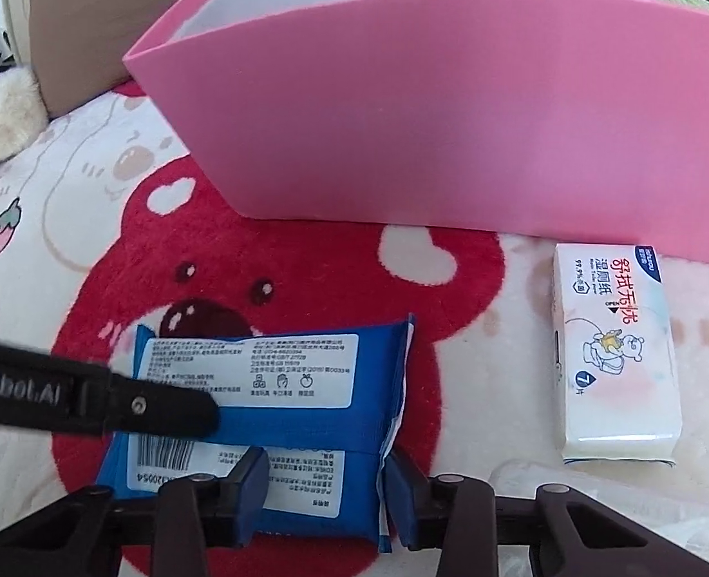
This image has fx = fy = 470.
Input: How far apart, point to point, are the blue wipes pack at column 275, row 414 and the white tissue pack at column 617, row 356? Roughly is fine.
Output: ~118mm
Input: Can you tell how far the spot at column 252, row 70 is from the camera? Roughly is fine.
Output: ~155mm
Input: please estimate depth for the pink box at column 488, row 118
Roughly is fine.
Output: ~148mm
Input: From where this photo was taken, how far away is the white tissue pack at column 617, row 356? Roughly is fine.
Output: ~141mm
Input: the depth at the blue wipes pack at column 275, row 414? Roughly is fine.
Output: ~159mm
